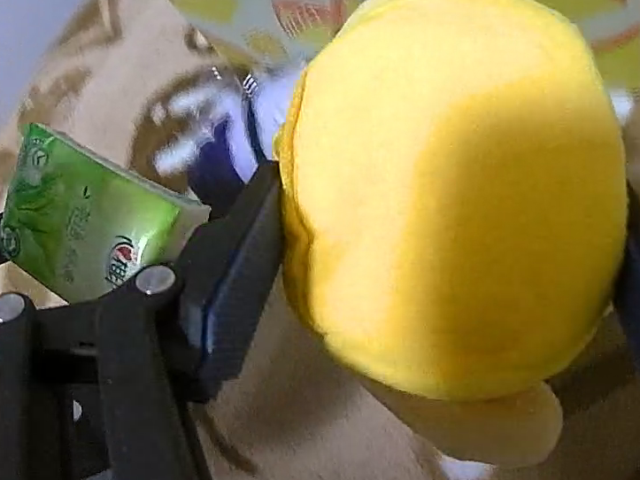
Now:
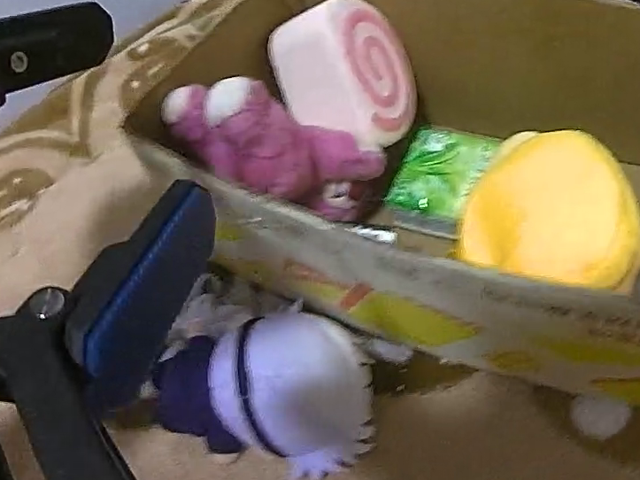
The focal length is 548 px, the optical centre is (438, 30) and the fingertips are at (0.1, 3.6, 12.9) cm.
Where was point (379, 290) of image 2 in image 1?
out of view
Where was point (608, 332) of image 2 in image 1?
out of view
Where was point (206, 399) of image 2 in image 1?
[228, 165]
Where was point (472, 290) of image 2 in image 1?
out of view
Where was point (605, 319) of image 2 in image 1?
out of view
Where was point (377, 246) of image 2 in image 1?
out of view
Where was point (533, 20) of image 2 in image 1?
out of view
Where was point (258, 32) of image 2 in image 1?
out of view
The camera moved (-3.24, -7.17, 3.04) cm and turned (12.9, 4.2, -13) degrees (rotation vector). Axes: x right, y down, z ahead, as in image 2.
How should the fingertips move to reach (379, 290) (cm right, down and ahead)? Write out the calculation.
Same point in image 1: out of view, so can't triangulate
Depth ≈ 18.6 cm
Right of the camera ≈ -2.2 cm
Down from the camera ≈ 9.6 cm
Offset = (right, down, depth) − fingertips = (-2.2, 9.6, 18.6) − (0.1, 3.6, 12.9) = (-2.3, 6.0, 5.7) cm
Is that point where the fingertips would close? no
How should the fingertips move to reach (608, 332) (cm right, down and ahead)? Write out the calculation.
Same point in image 1: out of view, so can't triangulate
Depth ≈ 14.7 cm
Right of the camera ≈ 5.3 cm
Down from the camera ≈ 9.5 cm
Offset = (right, down, depth) − fingertips = (5.3, 9.5, 14.7) − (0.1, 3.6, 12.9) = (5.2, 5.9, 1.8) cm
Is that point where the fingertips would close? no
